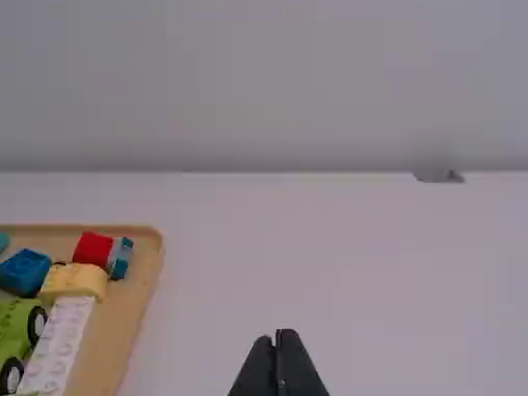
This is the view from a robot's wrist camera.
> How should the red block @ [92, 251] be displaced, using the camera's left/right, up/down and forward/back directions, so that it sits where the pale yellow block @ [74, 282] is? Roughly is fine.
0 inches left, 1 inch down, 1 inch back.
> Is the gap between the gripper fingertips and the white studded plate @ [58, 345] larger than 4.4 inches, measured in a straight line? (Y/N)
Y.
